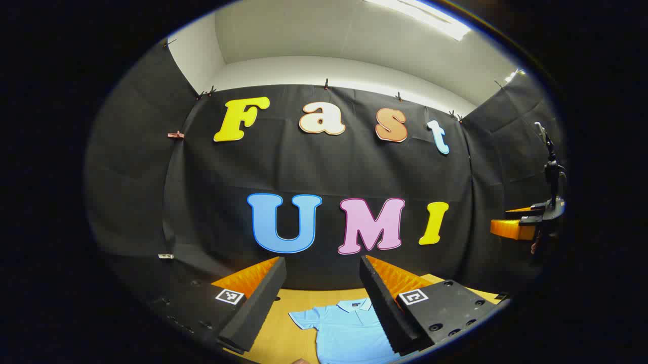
> Which is the far one, the spot at pixel (225, 289) or the spot at pixel (444, 123)?
[A] the spot at pixel (444, 123) [B] the spot at pixel (225, 289)
A
> For this image, determine the depth of the spot at pixel (448, 192).
[A] 56.3 in [B] 14.8 in [C] 28.9 in
C
> Checking: how far is the spot at pixel (385, 258) from my camera right now?
[A] 9.5 in [B] 28.4 in [C] 16.4 in
B
> Give me the range from the camera to the spot at pixel (282, 100).
[A] 15.7 in [B] 28.4 in
B
> Depth reading at the spot at pixel (350, 299)?
[A] 24.8 in [B] 3.1 in [C] 6.2 in [D] 12.4 in
A
> Estimate the camera's range to the spot at pixel (409, 239).
[A] 78.4 in [B] 39.8 in [C] 28.4 in [D] 55.9 in
C
